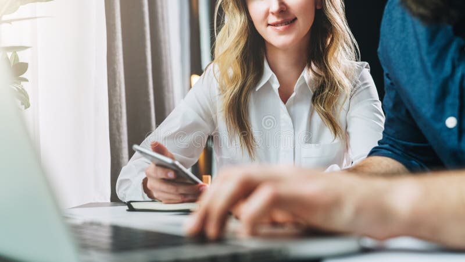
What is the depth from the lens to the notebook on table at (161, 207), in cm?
74.9
